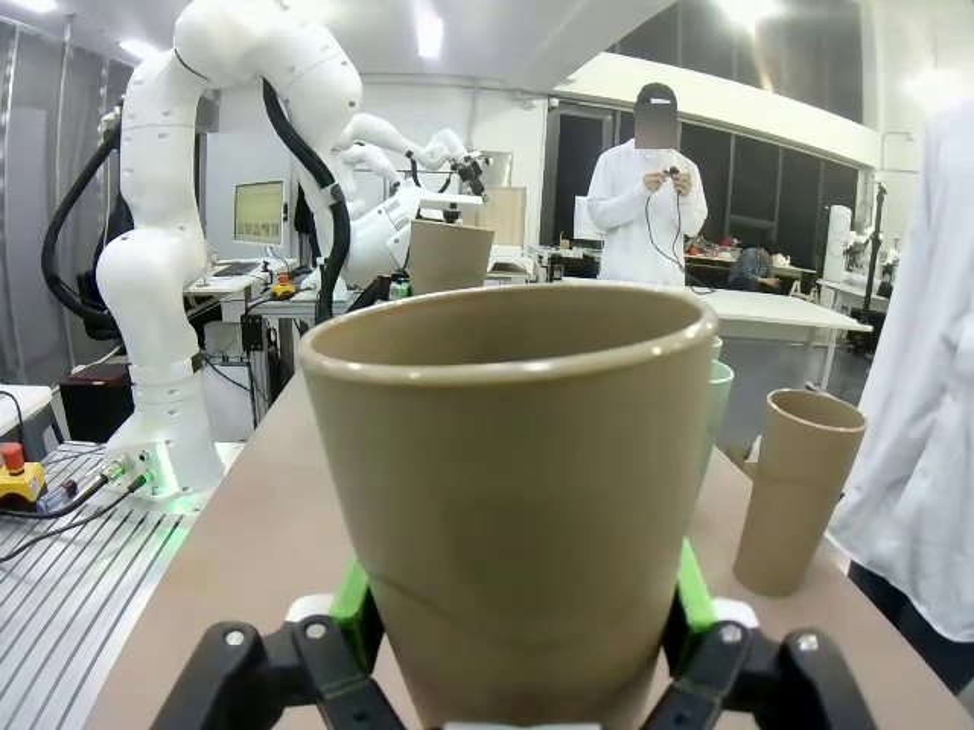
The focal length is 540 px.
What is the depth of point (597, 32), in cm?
398.6
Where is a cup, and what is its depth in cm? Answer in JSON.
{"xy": [510, 487], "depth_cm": 7.0}
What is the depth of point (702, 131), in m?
6.122
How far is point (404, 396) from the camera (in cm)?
6.7
